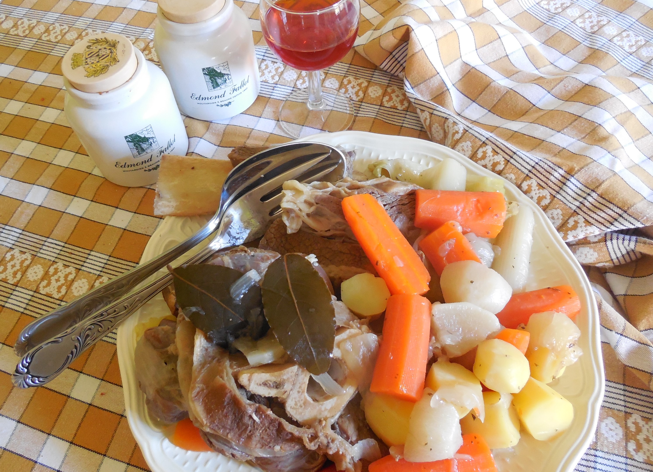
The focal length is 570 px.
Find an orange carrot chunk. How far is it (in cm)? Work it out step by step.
Position in the image: (403, 348)
Edge pixels: (397, 397), (411, 295)
Size in pixels = √((411 − 397)² + (397 − 295)²) = 103 px
Real size ≈ 5.6 cm
Depth = focal length × real size ÷ size in pixels = 570 × 5.6 ÷ 103 = 31.0 cm
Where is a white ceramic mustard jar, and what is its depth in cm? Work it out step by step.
Position in the image: (121, 108)
Edge pixels: (86, 38), (155, 180)
Size in pixels = √((155 − 86)² + (180 − 38)²) = 158 px
Real size ≈ 10.7 cm
Depth = focal length × real size ÷ size in pixels = 570 × 10.7 ÷ 158 = 38.6 cm
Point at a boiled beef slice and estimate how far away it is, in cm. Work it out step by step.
Position in the image: (329, 208)
Edge pixels: (282, 207), (414, 205)
Size in pixels = √((414 − 282)² + (207 − 205)²) = 132 px
Real size ≈ 8.4 cm
Depth = focal length × real size ÷ size in pixels = 570 × 8.4 ÷ 132 = 36.3 cm
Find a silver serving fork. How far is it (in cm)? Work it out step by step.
Position in the image: (232, 226)
Edge pixels: (12, 378), (326, 145)
Size in pixels = √((326 − 12)² + (378 − 145)²) = 391 px
Real size ≈ 24.6 cm
Depth = focal length × real size ÷ size in pixels = 570 × 24.6 ÷ 391 = 35.9 cm
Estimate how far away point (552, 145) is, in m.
0.429
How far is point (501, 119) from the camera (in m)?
0.464
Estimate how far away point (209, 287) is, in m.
0.305
